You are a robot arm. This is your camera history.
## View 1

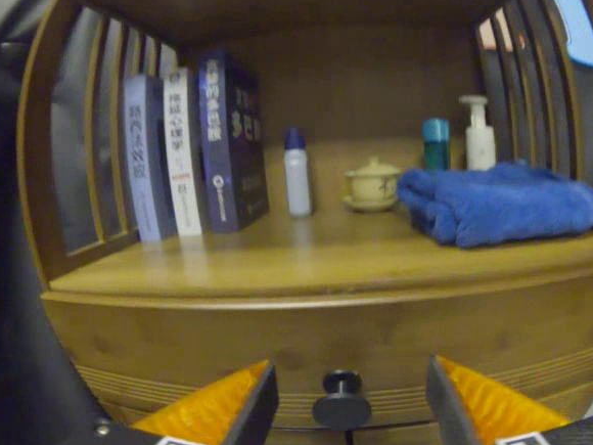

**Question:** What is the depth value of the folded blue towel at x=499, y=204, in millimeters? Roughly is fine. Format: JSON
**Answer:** {"value_mm": 230}

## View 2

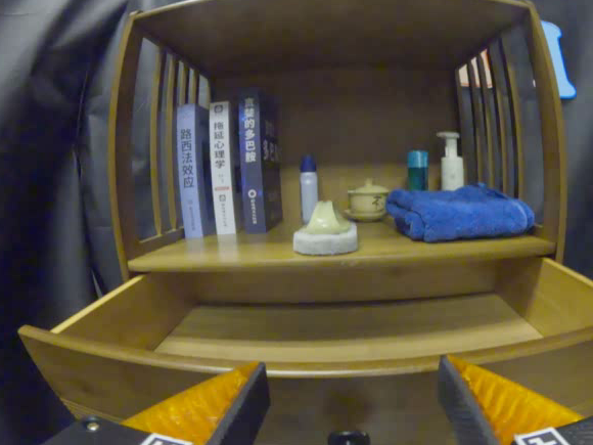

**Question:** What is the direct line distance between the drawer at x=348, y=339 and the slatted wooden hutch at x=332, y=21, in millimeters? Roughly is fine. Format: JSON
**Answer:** {"value_mm": 524}

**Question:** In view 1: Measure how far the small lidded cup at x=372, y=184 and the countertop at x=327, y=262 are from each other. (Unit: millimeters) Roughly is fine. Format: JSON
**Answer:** {"value_mm": 214}

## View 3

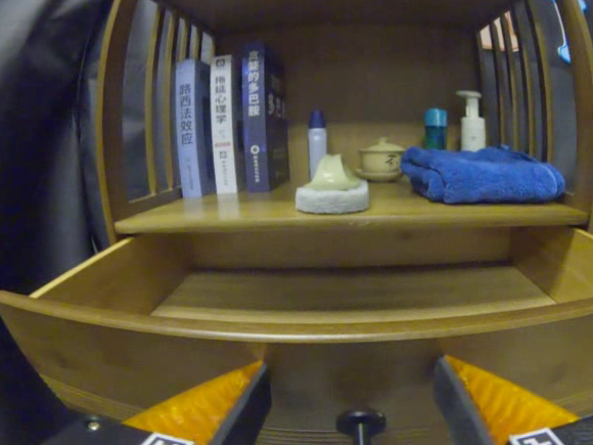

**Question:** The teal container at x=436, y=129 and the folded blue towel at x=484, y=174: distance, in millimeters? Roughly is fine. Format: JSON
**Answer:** {"value_mm": 237}

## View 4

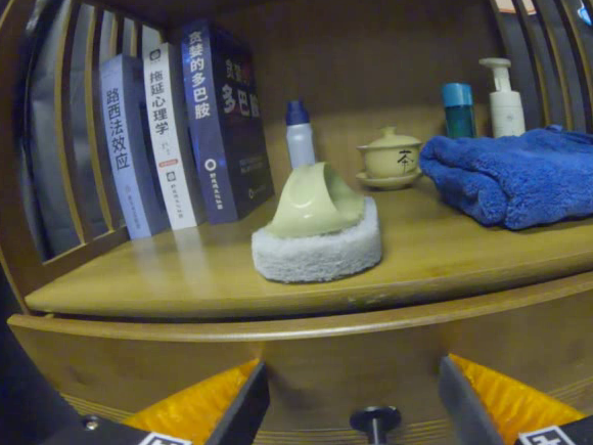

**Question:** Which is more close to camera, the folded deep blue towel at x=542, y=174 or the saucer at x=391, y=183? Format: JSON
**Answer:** {"value": "folded deep blue towel"}

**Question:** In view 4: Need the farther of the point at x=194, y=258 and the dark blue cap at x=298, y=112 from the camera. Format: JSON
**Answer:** {"value": "dark blue cap at x=298, y=112"}

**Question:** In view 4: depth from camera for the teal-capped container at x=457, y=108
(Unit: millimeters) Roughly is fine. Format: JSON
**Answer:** {"value_mm": 360}

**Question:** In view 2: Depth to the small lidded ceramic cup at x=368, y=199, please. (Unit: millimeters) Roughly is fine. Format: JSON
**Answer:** {"value_mm": 573}

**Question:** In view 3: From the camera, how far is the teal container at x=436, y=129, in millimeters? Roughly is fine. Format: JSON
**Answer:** {"value_mm": 515}

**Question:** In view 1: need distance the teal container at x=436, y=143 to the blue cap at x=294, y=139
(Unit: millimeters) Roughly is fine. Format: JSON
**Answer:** {"value_mm": 201}

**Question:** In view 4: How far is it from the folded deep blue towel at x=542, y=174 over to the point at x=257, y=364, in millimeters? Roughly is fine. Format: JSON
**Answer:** {"value_mm": 200}

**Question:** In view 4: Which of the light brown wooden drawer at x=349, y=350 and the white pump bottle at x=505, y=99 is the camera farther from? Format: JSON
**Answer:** {"value": "white pump bottle"}

